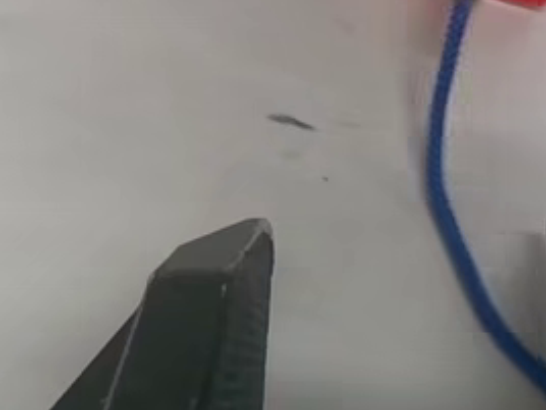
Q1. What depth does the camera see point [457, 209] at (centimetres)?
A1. ~11 centimetres.

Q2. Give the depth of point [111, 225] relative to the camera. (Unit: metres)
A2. ~0.11 metres.

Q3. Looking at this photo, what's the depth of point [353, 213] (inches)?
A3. ~4 inches.

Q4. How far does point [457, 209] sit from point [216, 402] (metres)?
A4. ~0.05 metres.

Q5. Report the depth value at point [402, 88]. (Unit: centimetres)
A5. ~11 centimetres.

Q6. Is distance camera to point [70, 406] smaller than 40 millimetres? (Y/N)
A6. N.

